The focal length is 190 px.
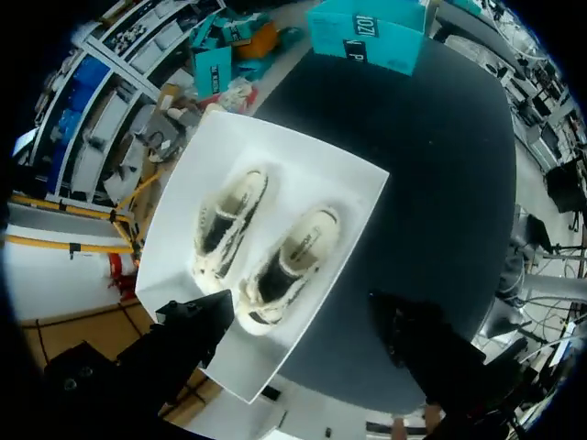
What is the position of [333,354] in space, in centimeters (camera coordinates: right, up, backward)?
(6.5, -24.6, -31.0)

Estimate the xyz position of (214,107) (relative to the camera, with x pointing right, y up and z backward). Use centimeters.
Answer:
(-61.1, 85.0, -110.5)

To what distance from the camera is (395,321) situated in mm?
72

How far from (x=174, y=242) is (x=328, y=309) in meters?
0.320

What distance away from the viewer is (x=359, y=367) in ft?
0.968

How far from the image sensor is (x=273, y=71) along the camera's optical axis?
126.7 cm

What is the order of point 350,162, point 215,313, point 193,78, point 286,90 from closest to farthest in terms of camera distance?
point 215,313 < point 350,162 < point 286,90 < point 193,78

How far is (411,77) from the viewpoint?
1.092 ft

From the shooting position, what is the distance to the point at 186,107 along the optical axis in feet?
4.001

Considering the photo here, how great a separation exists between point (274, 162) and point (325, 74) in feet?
0.936

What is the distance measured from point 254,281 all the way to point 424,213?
31.8cm

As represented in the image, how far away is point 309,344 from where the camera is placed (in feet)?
1.055

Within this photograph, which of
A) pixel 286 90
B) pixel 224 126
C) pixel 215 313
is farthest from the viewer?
pixel 286 90

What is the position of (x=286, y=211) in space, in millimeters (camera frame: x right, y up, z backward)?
(-23, 27, -359)

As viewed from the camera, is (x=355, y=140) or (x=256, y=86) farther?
(x=256, y=86)

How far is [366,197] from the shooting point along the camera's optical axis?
1.040 feet

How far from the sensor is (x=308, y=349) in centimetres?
32.0

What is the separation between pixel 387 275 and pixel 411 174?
195mm

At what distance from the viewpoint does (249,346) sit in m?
0.334

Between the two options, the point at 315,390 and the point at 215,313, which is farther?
the point at 315,390

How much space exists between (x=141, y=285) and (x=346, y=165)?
415 millimetres

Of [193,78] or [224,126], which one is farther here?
[193,78]

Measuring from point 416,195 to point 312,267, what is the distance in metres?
0.236
